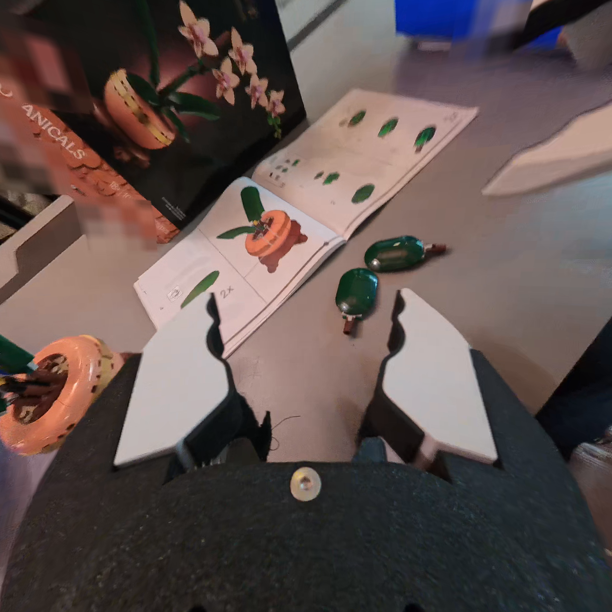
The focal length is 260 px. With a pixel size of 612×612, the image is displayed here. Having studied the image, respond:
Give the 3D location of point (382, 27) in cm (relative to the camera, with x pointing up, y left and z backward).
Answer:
(43.8, -12.0, -40.4)

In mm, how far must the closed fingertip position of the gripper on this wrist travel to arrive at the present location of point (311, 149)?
259

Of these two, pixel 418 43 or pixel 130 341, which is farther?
pixel 418 43

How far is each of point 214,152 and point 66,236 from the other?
0.323 meters

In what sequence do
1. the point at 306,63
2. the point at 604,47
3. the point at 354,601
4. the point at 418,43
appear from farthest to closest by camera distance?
the point at 306,63 → the point at 418,43 → the point at 604,47 → the point at 354,601

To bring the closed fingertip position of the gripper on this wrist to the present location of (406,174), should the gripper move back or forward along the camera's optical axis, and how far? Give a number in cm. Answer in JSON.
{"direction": "forward", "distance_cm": 11.5}

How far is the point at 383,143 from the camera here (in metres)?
0.288

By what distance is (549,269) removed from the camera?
0.181m

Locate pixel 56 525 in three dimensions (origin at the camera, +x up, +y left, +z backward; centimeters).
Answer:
(-4.1, 4.7, -4.8)

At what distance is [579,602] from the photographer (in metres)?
0.039

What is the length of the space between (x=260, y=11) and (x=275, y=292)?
28.5 cm

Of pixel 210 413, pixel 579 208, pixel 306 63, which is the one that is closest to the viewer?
pixel 210 413

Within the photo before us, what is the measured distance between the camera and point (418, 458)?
0.064 metres

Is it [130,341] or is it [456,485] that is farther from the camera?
[130,341]

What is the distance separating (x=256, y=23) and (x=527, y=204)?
313 millimetres

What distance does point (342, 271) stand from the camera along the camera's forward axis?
0.766 feet

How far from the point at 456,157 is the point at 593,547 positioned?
0.293 m

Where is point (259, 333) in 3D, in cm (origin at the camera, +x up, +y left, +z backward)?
(-2.5, 4.2, -23.1)

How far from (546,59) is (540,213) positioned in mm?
207

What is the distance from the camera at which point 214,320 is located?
101 millimetres

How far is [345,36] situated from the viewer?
43.1 centimetres

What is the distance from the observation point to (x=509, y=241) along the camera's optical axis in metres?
0.198

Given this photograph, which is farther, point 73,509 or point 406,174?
point 406,174

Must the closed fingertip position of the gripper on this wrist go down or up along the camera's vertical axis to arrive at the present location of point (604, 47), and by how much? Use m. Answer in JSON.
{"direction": "up", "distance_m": 0.134}

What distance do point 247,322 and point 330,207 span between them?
0.144m

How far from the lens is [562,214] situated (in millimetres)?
194

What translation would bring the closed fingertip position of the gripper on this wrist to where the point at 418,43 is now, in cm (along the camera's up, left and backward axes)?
(34.8, -15.3, -20.5)
